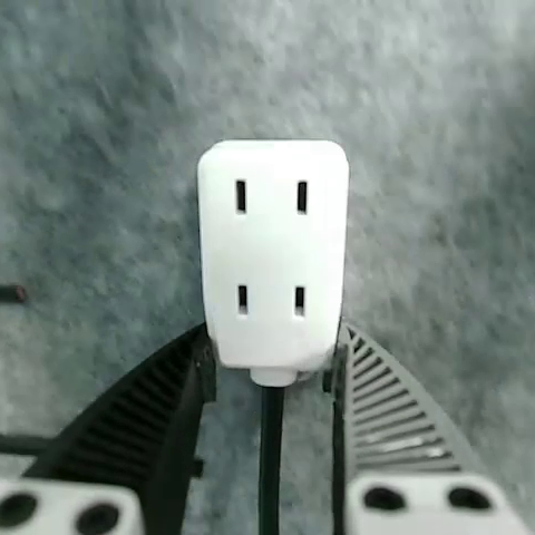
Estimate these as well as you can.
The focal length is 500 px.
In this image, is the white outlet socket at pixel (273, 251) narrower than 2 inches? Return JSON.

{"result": true}

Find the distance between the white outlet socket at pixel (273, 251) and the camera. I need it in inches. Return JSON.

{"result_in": 4.3}

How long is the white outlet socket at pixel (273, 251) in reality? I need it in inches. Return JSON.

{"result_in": 2.2}

